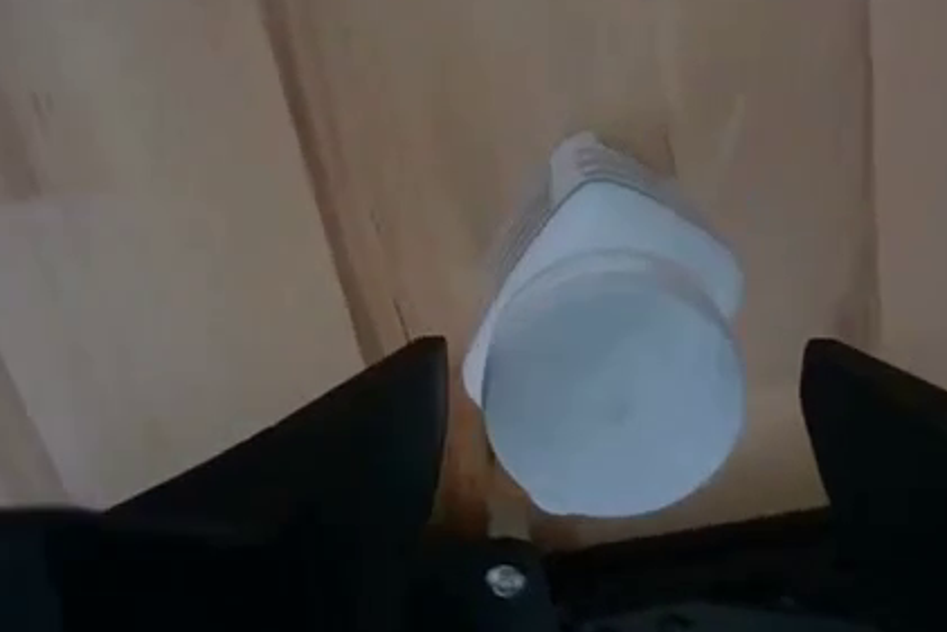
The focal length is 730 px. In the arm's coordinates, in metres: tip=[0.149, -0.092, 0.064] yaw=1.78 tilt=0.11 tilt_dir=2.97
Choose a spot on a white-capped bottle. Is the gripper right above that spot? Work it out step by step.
White-capped bottle: at (606, 363)
Spot straight below the gripper: (638, 379)
Error right in the picture ≈ -0.005 m
Error up in the picture ≈ 0.004 m
Picture right, in the arm's axes = (cos(yaw), sin(yaw)) = (cos(1.78), sin(1.78)) = (-0.208, 0.978)
Picture up, in the arm's axes = (-sin(yaw), cos(yaw)) = (-0.978, -0.208)
Move = error right × picture right + error up × picture up = -0.005 × (-0.208, 0.978) + 0.004 × (-0.978, -0.208) = (-0.003, -0.006) m
Goal = tip + move = (0.149, -0.092) + (-0.003, -0.006) = (0.146, -0.098) m
Distance to move = √((-0.003)² + (-0.006)²) = 0.007 m
Lined up (within 0.02 m)? 0.007 < 0.02, so yes
